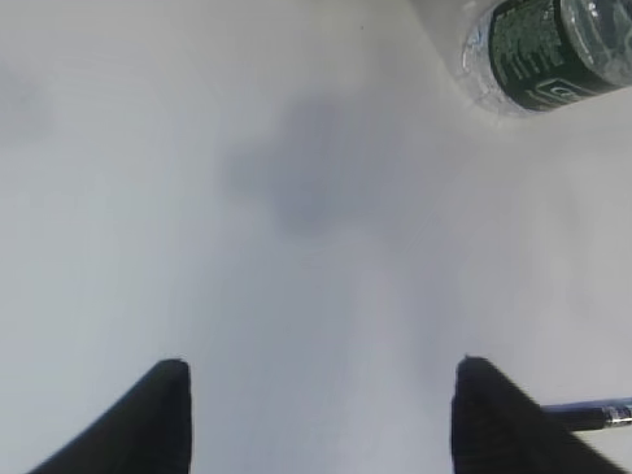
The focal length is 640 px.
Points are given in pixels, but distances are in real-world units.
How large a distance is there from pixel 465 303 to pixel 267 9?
0.583ft

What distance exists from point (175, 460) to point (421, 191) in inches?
9.56

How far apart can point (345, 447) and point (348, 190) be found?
0.413 ft

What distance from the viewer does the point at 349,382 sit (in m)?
0.314

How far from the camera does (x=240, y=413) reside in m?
0.296

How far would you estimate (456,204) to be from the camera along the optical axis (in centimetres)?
33.5

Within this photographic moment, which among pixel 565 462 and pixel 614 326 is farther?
pixel 614 326

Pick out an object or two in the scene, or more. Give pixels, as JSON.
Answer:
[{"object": "water bottle", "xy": [583, 24]}]

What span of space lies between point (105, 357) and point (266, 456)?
0.088 meters

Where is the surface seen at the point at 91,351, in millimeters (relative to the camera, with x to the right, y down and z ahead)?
(-97, 49, 276)

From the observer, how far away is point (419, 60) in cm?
33.0

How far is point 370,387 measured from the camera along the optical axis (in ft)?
1.041

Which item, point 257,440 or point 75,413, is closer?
point 75,413

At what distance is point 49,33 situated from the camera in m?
0.272

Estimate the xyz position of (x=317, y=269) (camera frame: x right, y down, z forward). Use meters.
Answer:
(0.001, 0.016, 0.309)

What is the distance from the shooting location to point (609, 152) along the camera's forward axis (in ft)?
1.208

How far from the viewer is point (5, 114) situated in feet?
0.874

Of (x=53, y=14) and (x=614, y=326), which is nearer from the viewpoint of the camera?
(x=53, y=14)
